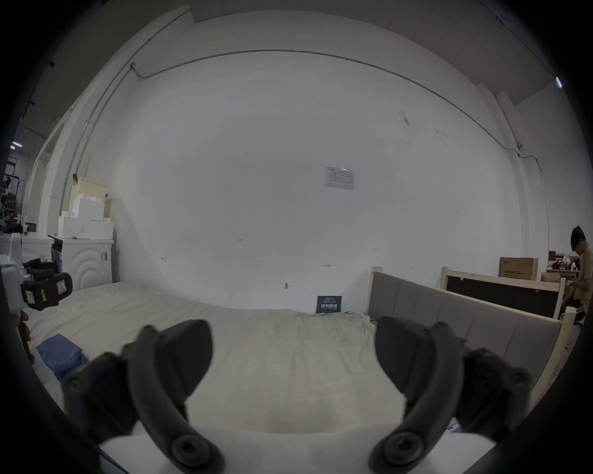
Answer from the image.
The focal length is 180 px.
Query: Depth-wise, point (377, 311) or point (375, 193): which comes first?
Result: Pretty sure it's point (377, 311).
Query: Estimate the camera's range to point (303, 153). [m]
Result: It's 1.204 meters away.
Query: What's the distance to point (188, 101) from the camera position, in m?
Result: Roughly 1.165 meters.
Query: Measure point (238, 94) to point (377, 311), straight line. [m]
Result: ~2.045 meters
Query: Tell me how far it is between point (215, 292) and point (303, 153). [m]
Result: Estimated: 1.192 meters.
Query: How much distance separates the camera from point (215, 292), in m?
Result: Around 1.126 meters.
Query: camera to point (283, 191) distance pls
[m]
Result: Depth: 1.186 meters.
